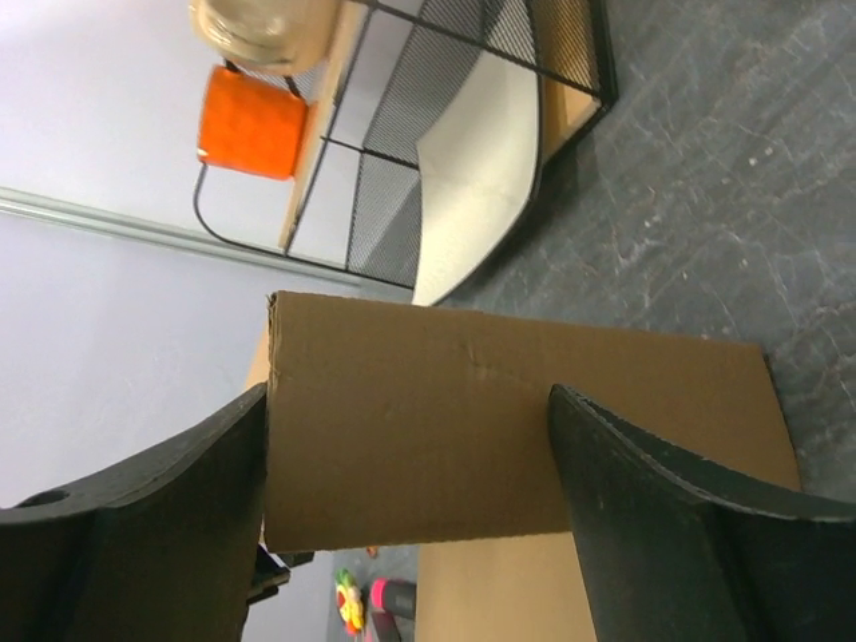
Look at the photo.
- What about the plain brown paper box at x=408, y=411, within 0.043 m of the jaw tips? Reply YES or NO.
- YES
